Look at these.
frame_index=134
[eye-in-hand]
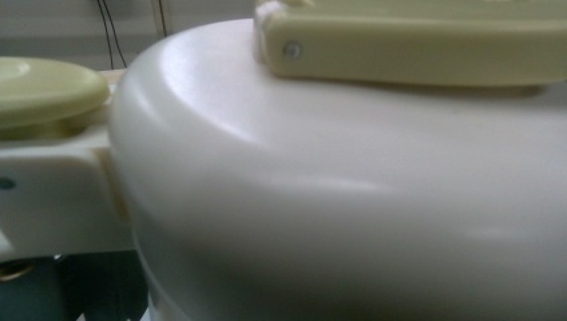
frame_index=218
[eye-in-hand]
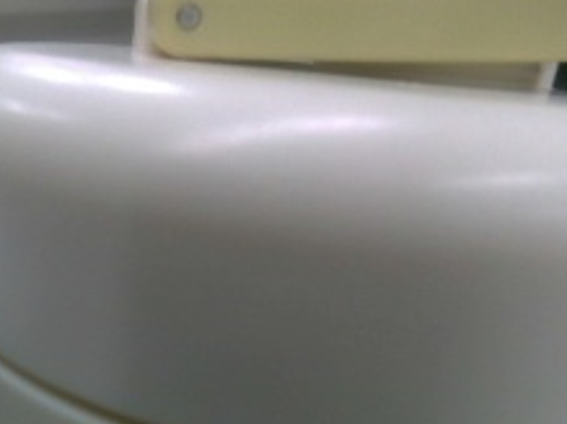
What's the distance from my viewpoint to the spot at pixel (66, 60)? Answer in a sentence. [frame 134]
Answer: Looking through the camera, the spot at pixel (66, 60) is about 1120 millimeters away.
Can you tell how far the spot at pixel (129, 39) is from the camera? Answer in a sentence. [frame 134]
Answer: The depth of the spot at pixel (129, 39) is 1218 millimeters.
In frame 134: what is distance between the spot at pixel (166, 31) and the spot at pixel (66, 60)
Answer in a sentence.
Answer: A string stretched from the spot at pixel (166, 31) to the spot at pixel (66, 60) would measure 411 millimeters.
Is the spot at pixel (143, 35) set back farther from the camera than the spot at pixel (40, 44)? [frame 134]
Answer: yep
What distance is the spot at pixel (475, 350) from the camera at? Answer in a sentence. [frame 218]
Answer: Along the camera's viewing axis, the spot at pixel (475, 350) is 47 millimeters out.
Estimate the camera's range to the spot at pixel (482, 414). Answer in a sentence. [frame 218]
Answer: The range from the camera to the spot at pixel (482, 414) is 49 millimeters.
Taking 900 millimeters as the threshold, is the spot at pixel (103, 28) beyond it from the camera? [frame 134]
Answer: yep
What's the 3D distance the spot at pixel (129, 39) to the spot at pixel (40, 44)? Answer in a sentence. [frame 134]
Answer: The real-world distance between the spot at pixel (129, 39) and the spot at pixel (40, 44) is approximately 300 millimeters.
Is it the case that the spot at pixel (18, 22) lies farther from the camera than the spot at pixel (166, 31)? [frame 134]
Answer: nope
